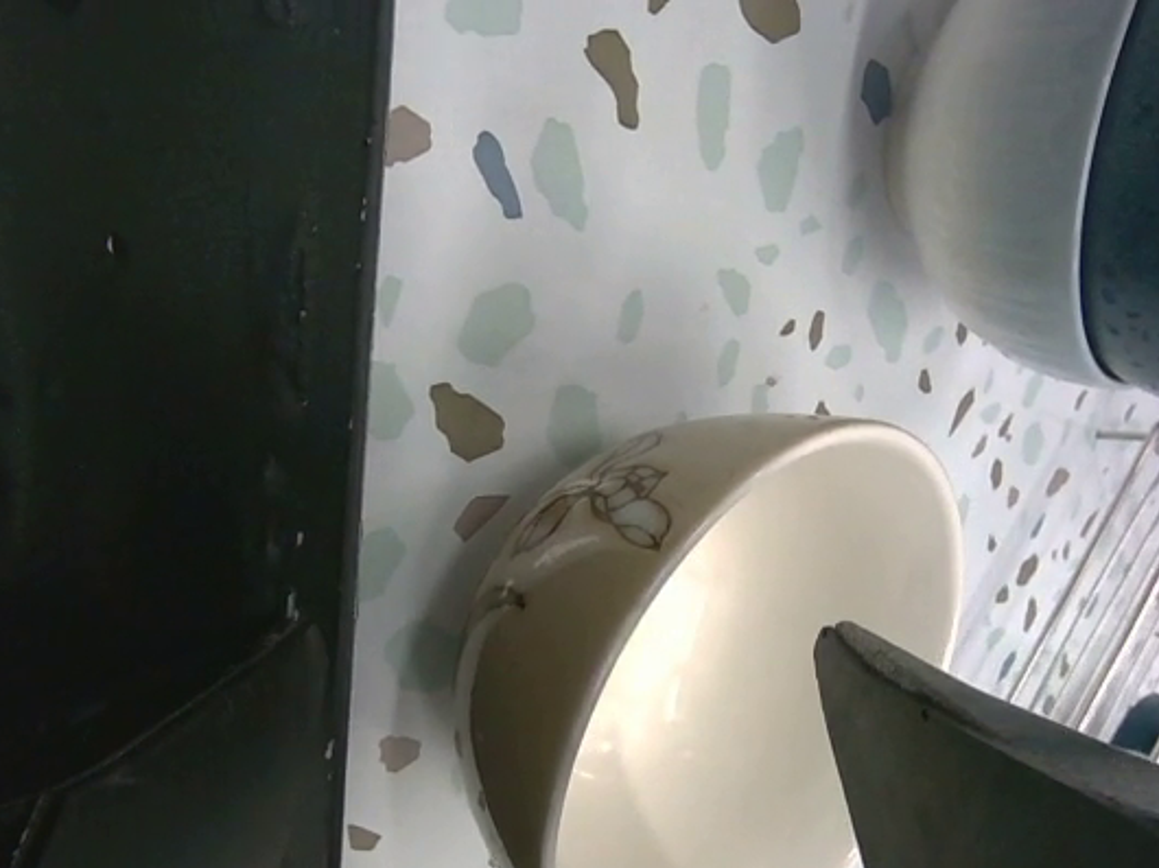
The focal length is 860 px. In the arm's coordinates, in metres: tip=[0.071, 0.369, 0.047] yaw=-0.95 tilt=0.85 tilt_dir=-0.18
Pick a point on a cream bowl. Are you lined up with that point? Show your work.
Cream bowl: pixel (646, 748)
Where the gripper would land if lowered straight down: (447, 577)
Gap right in the image ~ 0.043 m
Gap up in the image ~ -0.049 m
Image right, in the arm's axes = (cos(yaw), sin(yaw)) = (cos(-0.95), sin(-0.95)) = (0.582, -0.813)
Image up, in the arm's axes = (-sin(yaw), cos(yaw)) = (0.813, 0.582)
Move = gap right * image right + gap up * image up = 0.043 * (0.582, -0.813) + (-0.049) * (0.813, 0.582) = (-0.015, -0.063) m
Target = tip + move = (0.071, 0.369) + (-0.015, -0.063) = (0.056, 0.306) m
Length of the move = sqrt((-0.015)**2 + (-0.063)**2) = 0.065 m
Lined up (within 0.02 m)? 0.065 >= 0.02, so no
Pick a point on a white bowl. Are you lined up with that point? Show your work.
White bowl: pixel (989, 147)
Where the gripper would land if lowered straight down: (447, 577)
Gap right in the image ~ 0.105 m
Gap up in the image ~ 0.086 m
Image right, in the arm's axes = (cos(yaw), sin(yaw)) = (cos(-0.95), sin(-0.95)) = (0.582, -0.813)
Image up, in the arm's axes = (-sin(yaw), cos(yaw)) = (0.813, 0.582)
Move = gap right * image right + gap up * image up = 0.105 * (0.582, -0.813) + 0.086 * (0.813, 0.582) = (0.131, -0.035) m
Target = tip + move = (0.071, 0.369) + (0.131, -0.035) = (0.202, 0.334) m
Length of the move = sqrt(0.131**2 + (-0.035)**2) = 0.136 m
Lined up (within 0.02 m)? 0.136 >= 0.02, so no
